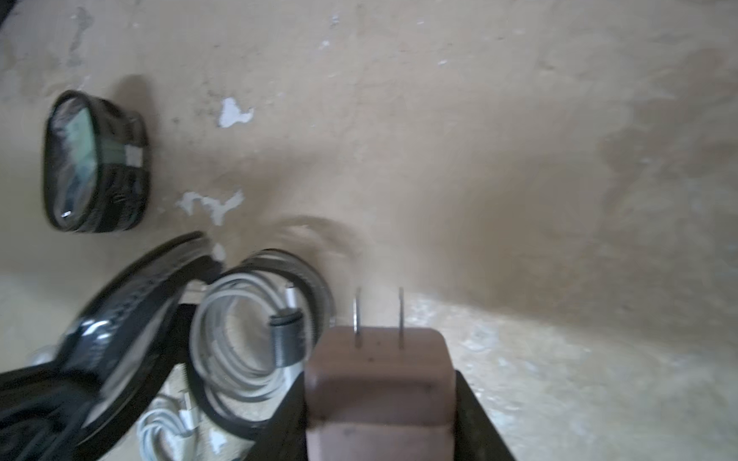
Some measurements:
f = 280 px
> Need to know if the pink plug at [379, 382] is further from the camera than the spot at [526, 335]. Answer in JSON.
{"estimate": false}
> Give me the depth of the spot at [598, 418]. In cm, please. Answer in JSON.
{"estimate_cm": 13.2}
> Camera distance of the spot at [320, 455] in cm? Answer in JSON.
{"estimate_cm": 7.6}
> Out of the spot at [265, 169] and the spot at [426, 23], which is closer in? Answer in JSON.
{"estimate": "spot at [426, 23]"}
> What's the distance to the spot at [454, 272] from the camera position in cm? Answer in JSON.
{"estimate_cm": 15.6}
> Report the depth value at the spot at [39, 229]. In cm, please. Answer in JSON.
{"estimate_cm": 30.6}
